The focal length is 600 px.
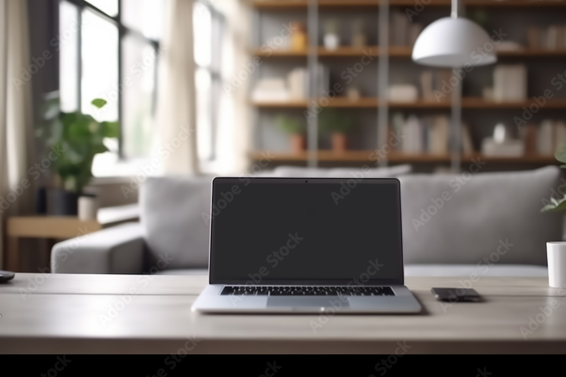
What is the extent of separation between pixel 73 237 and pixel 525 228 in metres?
1.99

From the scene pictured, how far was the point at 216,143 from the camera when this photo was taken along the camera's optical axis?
5643 millimetres

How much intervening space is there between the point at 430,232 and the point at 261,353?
1.66 m

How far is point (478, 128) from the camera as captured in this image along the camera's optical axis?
5.02 meters

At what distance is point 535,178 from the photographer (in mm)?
2400

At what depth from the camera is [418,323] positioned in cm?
87

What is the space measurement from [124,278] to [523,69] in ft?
14.2

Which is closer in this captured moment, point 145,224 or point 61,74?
point 145,224

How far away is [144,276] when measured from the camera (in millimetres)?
1264

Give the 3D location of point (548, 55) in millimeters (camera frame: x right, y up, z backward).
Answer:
(2148, 1078, -4785)

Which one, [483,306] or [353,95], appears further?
[353,95]

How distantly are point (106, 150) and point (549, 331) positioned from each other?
245 centimetres

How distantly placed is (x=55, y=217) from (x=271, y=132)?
2.71 metres

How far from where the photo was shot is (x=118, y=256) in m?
2.14

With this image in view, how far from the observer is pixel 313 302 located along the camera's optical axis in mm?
984

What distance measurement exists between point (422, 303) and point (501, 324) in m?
0.16

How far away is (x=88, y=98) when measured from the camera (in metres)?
3.67

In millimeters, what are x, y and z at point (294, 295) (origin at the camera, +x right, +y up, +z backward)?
(19, -186, -1039)

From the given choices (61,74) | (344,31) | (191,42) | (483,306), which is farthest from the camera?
(344,31)

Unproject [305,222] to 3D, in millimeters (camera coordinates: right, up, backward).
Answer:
(44, -68, -1172)

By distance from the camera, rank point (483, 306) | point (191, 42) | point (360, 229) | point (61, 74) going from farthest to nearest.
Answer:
point (191, 42) > point (61, 74) > point (360, 229) > point (483, 306)

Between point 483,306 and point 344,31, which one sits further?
point 344,31

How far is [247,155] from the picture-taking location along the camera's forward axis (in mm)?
5108
